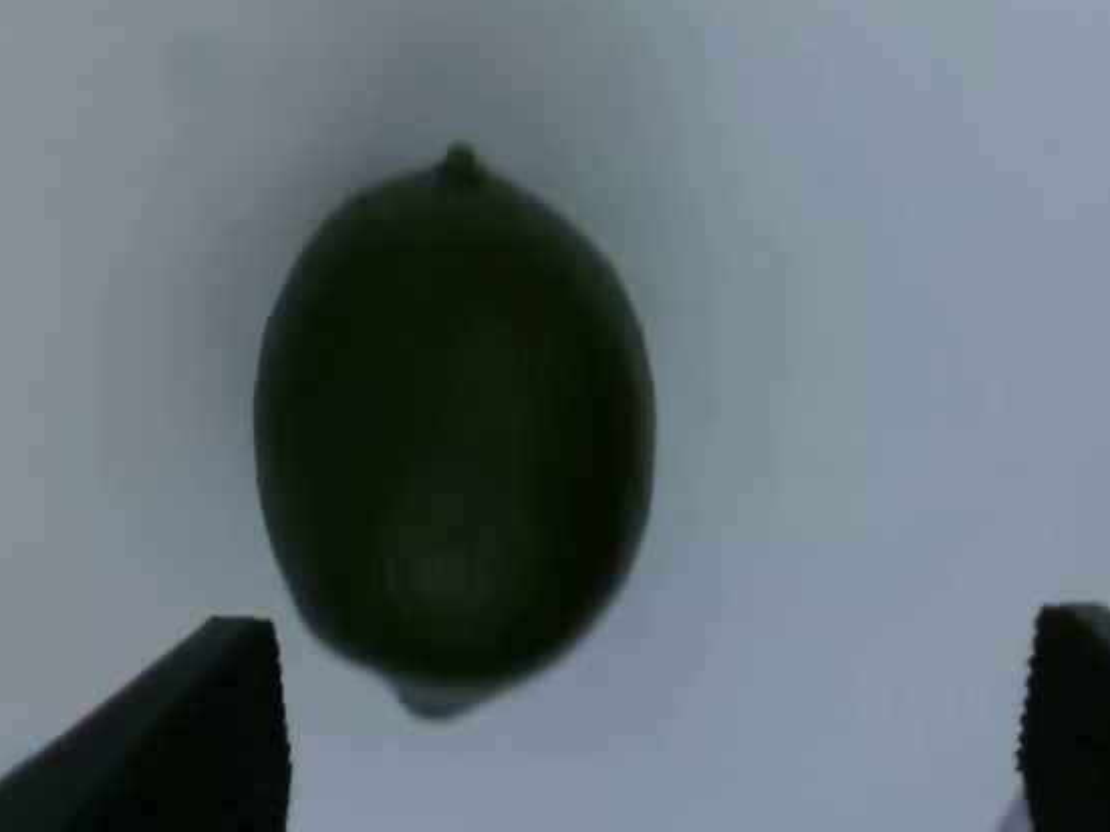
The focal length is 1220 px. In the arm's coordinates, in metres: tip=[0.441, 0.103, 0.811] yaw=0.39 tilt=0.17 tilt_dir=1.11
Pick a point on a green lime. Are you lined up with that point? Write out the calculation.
Green lime: at (452, 440)
Where the gripper would land: (604, 500)
Error right in the picture ≈ -0.020 m
Error up in the picture ≈ 0.010 m
Picture right, in the arm's axes = (cos(yaw), sin(yaw)) = (cos(0.39), sin(0.39)) = (0.925, 0.380)
Picture up, in the arm's axes = (-sin(yaw), cos(yaw)) = (-0.380, 0.925)
Move = error right × picture right + error up × picture up = -0.020 × (0.925, 0.380) + 0.010 × (-0.380, 0.925) = (-0.022, 0.002) m
Target = tip + move = (0.441, 0.103) + (-0.022, 0.002) = (0.419, 0.105) m
Length of the move = √((-0.022)² + 0.002²) = 0.022 m
Lined up (within 0.02 m)? 0.022 ≥ 0.02, so no
